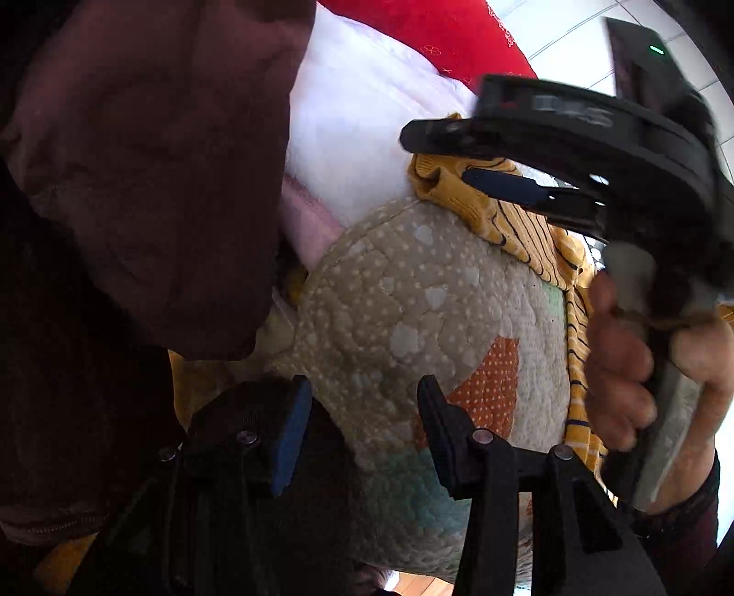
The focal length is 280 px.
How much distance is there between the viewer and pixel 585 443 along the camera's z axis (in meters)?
0.176

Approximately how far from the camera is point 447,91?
0.371m

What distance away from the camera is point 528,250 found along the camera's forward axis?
204 mm

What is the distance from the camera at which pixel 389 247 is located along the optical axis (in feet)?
0.439

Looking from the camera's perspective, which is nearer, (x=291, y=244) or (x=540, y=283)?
(x=291, y=244)

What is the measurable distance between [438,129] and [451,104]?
1.039 ft

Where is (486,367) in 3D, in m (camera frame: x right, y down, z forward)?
(0.069, 0.033, 0.147)

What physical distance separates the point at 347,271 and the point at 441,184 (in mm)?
65

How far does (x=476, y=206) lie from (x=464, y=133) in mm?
71

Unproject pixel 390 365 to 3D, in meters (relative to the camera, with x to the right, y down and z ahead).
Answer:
(0.012, 0.026, 0.129)

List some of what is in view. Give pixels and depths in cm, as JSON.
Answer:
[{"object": "quilted mat", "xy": [413, 312], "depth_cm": 13.3}]

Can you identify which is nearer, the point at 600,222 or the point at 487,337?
the point at 600,222

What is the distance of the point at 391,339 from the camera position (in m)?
0.131

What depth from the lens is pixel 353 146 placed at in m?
0.140

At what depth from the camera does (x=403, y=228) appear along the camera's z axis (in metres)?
0.138

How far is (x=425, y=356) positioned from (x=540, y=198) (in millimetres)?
107

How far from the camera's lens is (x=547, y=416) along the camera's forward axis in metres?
0.181

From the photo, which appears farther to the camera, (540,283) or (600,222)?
(540,283)
